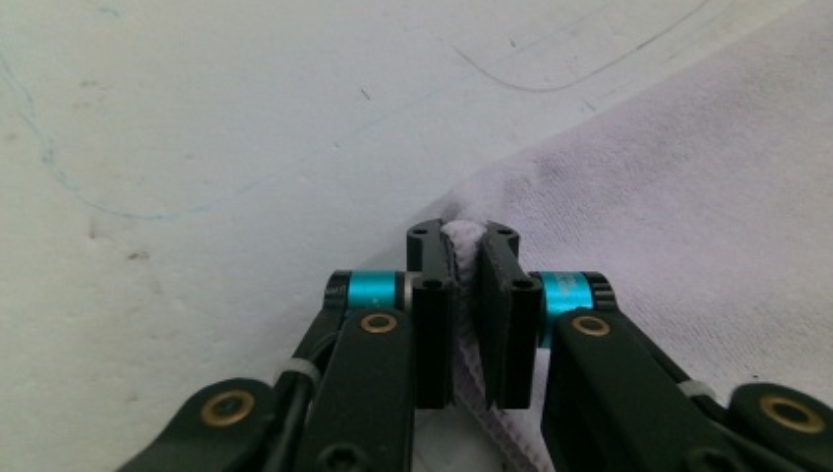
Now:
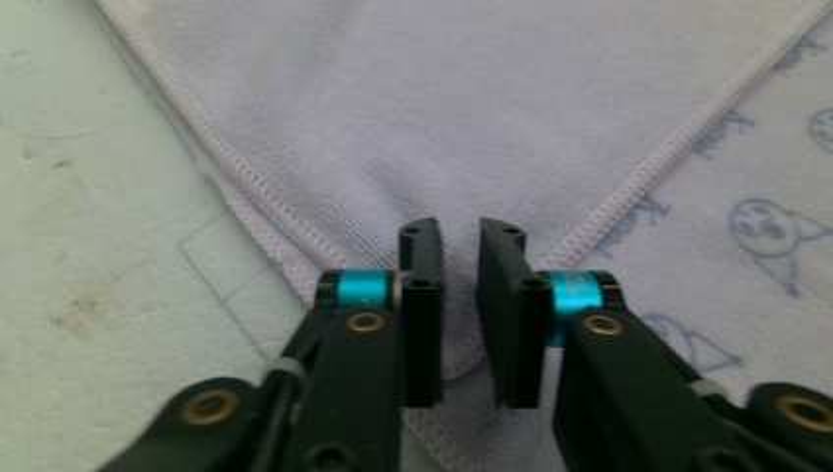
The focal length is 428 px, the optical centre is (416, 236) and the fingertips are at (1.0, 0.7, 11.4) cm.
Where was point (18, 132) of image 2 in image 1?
[85, 199]
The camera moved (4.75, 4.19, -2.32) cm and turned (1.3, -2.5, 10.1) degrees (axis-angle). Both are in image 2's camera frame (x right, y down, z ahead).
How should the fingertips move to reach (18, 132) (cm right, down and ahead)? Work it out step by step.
Same point in image 1: (85, 199)
Lens distortion: small
Corrected for the turn = (85, 199) rotated by (-1.3, 2.5, -10.1) degrees = (113, 265)
Disparity in y = 265 − 132 = 133 px
Pixels from centre = 265 − 236 = 29 px
Depth = (focal length × move down − pixels from centre × move ahead) ÷ disparity = (428 × 4.19 − 29 × (-2.32)) ÷ 133 = (1793.32 − (-67.28)) ÷ 133 = 1860.6 ÷ 133 = 14.0 cm
Right of the camera ≈ -13.2 cm
Down from the camera ≈ -3.4 cm
From the fingertips = (right, down, depth) − fingertips = (-13.2, -3.4, 14.0) − (1.0, 0.7, 11.4) = (-14.2, -4.1, 2.6) cm
Would closing now pinch that exact spot? no
